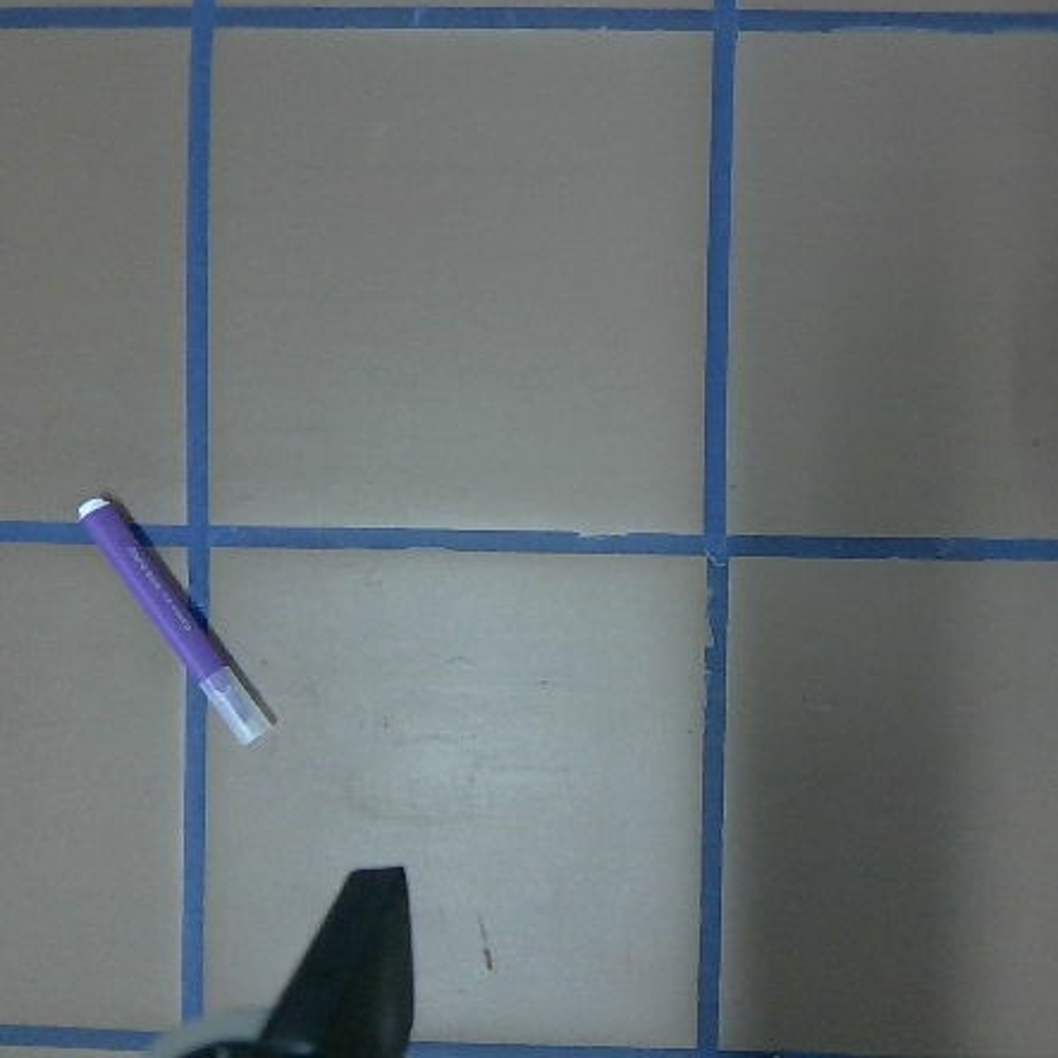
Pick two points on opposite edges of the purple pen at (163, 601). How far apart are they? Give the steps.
Physical span ≈ 13.4 cm
Edge pixels: (90, 499), (258, 734)
Apparent span = sqrt((258 - 90)^2 + (734 - 499)^2) = 289 px
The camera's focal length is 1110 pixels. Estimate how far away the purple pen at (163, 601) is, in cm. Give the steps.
Depth = focal length * physical span / apparent span = 1110 * 13.4 / 289 = 51.5 cm
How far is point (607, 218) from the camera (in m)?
0.510
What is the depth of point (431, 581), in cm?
51.6
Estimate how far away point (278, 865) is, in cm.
52.0
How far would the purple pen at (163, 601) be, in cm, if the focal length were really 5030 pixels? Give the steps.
Depth = focal length * physical span / apparent span = 5030 * 13.4 / 289 = 233.2 cm
